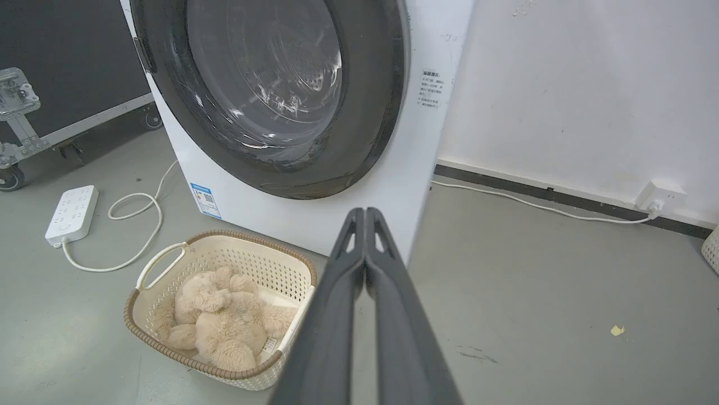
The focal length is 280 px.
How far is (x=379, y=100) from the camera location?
1.188ft

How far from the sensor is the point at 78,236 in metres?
0.734

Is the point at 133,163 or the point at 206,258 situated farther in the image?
the point at 133,163

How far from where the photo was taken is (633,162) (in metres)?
0.782

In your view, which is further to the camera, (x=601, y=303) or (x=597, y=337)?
(x=601, y=303)

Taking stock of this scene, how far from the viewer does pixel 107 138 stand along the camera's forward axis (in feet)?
3.891

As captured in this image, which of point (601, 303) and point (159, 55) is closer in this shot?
point (159, 55)

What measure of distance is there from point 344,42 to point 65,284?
84.2 centimetres

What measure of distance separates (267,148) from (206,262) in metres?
0.288

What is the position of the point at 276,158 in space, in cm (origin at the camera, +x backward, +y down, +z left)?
(-51.0, -7.6, 15.0)

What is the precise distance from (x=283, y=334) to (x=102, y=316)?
0.415 m

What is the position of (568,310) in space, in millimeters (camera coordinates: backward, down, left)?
(-631, 261, -494)

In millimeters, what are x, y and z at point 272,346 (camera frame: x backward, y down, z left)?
(-521, 279, 162)

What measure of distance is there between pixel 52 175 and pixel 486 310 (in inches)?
58.84

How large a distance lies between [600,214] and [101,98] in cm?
179.7

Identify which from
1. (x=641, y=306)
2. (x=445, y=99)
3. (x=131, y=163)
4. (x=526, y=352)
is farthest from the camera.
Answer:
(x=131, y=163)

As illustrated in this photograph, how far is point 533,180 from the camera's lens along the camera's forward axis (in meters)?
0.919

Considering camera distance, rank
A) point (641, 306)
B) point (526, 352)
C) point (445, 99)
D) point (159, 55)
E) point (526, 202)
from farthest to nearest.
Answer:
point (526, 202), point (641, 306), point (526, 352), point (159, 55), point (445, 99)

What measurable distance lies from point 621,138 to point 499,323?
643mm

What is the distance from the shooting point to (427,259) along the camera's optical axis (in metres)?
0.742

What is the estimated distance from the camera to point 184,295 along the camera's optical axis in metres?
0.508

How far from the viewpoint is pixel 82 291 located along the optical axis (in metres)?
0.619

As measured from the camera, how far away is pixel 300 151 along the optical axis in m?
0.492
